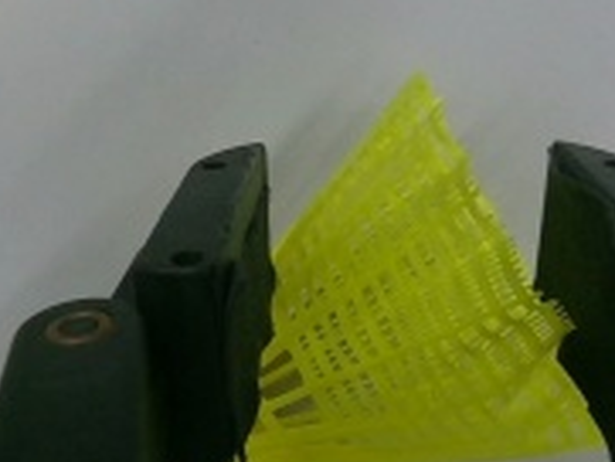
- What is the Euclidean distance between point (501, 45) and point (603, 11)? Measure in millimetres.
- 24 millimetres
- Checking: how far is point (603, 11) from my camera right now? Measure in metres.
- 0.152 metres
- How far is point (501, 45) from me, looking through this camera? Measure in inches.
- 5.9 inches
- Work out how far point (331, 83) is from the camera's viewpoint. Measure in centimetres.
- 15.0 centimetres
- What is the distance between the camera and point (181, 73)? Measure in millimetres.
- 149 millimetres
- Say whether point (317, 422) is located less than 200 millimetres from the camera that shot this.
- Yes
